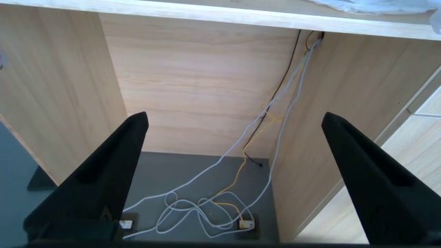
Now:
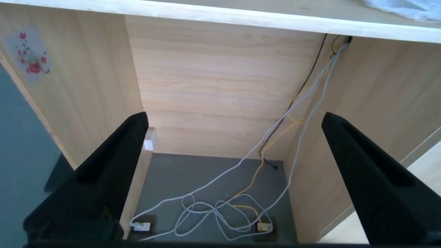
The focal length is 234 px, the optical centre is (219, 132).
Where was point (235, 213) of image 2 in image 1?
[217, 211]
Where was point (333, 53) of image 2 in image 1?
[307, 49]
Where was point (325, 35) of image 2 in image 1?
[299, 31]
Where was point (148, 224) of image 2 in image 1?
[130, 221]
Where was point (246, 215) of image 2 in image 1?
[228, 212]
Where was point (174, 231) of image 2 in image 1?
[156, 228]
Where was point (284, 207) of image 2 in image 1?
[267, 204]
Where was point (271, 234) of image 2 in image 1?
[252, 231]
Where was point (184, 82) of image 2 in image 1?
[162, 79]
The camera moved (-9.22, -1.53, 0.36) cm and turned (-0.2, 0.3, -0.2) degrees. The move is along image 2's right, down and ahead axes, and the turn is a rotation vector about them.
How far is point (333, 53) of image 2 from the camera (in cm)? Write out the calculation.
Same point in image 1: (307, 49)
Lens distortion: small
Without the rotation = (307, 49) rotated by (0.2, -0.3, 0.2) degrees = (306, 49)
Shift in x = 306 - 333 = -27 px
Pixels from centre = 306 - 219 = 87 px
Depth = (focal length × move right - pixels from centre × move ahead) / shift = (234 × (-9.22) - 87 × 0.36) / (-27) = (-2157.48 - 31.32) / (-27) = -2188.8 / (-27) = 81.1 cm
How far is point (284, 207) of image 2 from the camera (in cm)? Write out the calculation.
Same point in image 1: (267, 204)
Lens distortion: small
Without the rotation = (267, 204) rotated by (0.2, -0.3, 0.2) degrees = (265, 203)
Shift in x = 265 - 284 = -19 px
Pixels from centre = 265 - 219 = 46 px
Depth = (focal length × move right - pixels from centre × move ahead) / shift = (234 × (-9.22) - 46 × 0.36) / (-19) = (-2157.48 - 16.56) / (-19) = -2174.04 / (-19) = 114.4 cm
